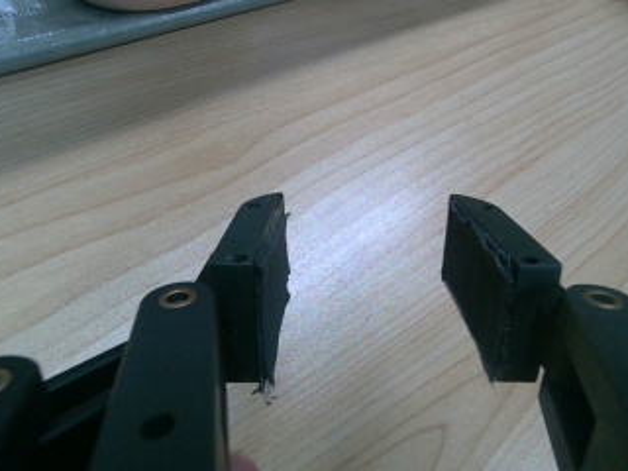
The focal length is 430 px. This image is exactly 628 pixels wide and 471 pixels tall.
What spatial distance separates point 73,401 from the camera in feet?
0.224

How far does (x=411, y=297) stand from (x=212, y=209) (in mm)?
80

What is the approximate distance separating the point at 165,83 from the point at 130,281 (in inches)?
3.53

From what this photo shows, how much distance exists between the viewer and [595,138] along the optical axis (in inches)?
8.54

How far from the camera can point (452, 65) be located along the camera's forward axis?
0.736 ft

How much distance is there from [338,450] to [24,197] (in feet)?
0.434

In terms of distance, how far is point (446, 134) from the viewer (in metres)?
0.199

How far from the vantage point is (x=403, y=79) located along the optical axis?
0.694 feet

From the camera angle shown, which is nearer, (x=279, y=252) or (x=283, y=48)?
(x=279, y=252)

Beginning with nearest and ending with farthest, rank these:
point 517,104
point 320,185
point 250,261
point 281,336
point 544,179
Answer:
point 250,261, point 281,336, point 320,185, point 544,179, point 517,104

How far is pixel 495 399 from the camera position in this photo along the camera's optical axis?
0.463ft

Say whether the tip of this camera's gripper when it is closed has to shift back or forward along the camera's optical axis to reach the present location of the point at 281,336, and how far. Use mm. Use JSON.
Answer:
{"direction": "forward", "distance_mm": 30}

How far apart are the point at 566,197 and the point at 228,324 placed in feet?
0.584

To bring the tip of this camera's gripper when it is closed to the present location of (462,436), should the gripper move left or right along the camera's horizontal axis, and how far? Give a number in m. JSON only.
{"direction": "right", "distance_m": 0.031}

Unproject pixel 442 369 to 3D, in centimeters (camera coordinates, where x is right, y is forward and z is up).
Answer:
(4.4, 14.3, -4.6)

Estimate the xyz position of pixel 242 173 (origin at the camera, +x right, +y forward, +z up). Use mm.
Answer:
(-28, 168, 24)

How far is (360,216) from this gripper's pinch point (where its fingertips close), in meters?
0.058

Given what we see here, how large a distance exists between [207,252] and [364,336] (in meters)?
0.061

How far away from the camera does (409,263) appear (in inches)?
6.35

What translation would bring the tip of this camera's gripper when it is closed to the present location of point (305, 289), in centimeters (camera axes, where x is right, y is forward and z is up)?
(-2.0, 3.9, -1.7)

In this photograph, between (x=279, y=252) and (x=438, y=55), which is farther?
(x=438, y=55)

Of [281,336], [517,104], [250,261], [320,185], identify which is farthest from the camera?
[517,104]

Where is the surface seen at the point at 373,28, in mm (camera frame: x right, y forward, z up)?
(32, 227, 112)

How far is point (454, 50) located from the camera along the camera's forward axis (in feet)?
0.761

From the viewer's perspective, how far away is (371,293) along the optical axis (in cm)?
15.3

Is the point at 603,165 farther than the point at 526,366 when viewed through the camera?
Yes

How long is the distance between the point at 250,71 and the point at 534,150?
0.467ft
